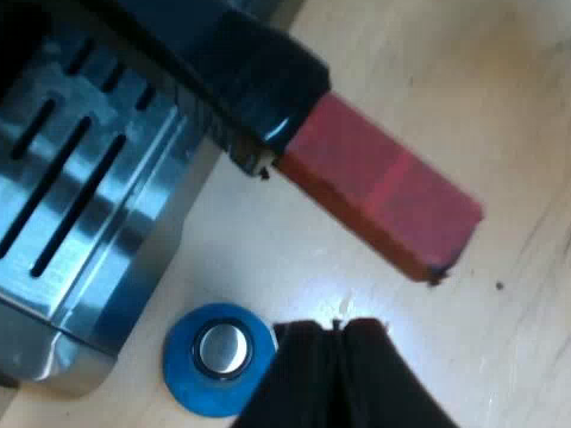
Which is closest to the camera between the slotted drip tray near (58, 181) and the wooden table near (546, 86)? I'd say the slotted drip tray.
Which has the larger depth value, the surface at (75, 5) or the blue tamper near (219, 357)? The blue tamper near (219, 357) lies farther out.
How far is the surface at (154, 215) from me, looking through this camera (cm)? 29.8 centimeters.
What's the as-the-crow-flies distance from the slotted drip tray near (58, 181) to the blue tamper near (219, 357) (cm)? About 9.6 centimeters.
